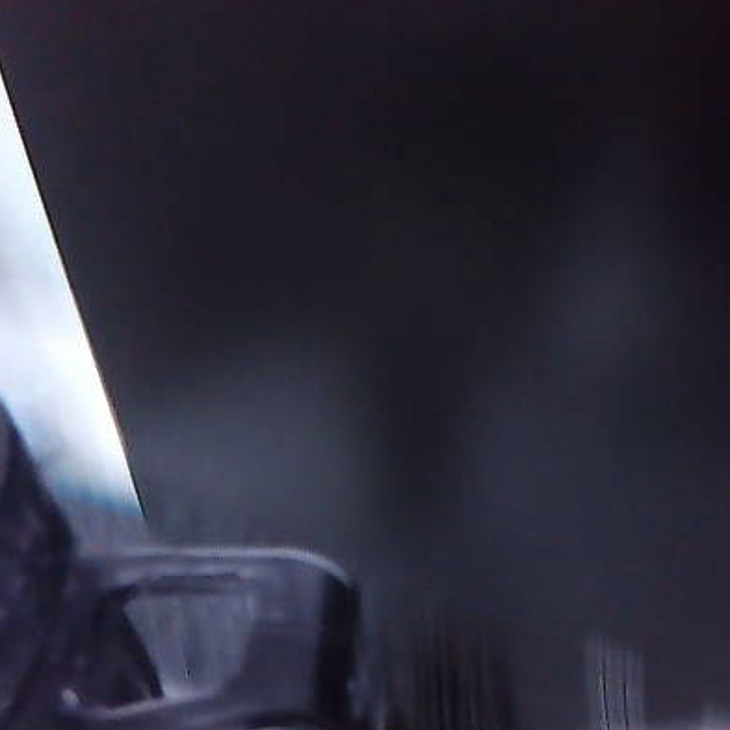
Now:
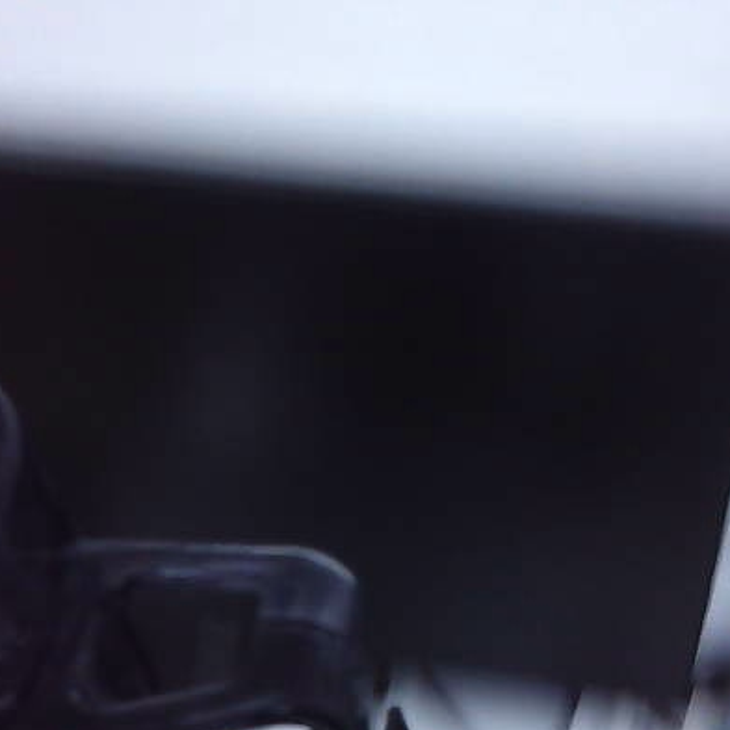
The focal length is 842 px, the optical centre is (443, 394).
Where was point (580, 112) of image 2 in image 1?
out of view
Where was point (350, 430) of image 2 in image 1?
out of view
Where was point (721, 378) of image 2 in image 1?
out of view
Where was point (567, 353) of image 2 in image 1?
out of view
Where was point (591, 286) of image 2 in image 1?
out of view
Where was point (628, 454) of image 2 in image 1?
out of view
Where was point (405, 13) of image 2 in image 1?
out of view
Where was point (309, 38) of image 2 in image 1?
out of view
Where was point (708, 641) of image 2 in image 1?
out of view
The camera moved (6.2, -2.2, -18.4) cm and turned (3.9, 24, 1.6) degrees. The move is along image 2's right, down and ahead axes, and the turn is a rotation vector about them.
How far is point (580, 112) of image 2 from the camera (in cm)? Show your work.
In image 1: out of view, so can't triangulate
Depth by eye ≈ 44.2 cm
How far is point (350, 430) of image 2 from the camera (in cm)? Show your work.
In image 1: out of view, so can't triangulate
Depth by eye ≈ 41.8 cm
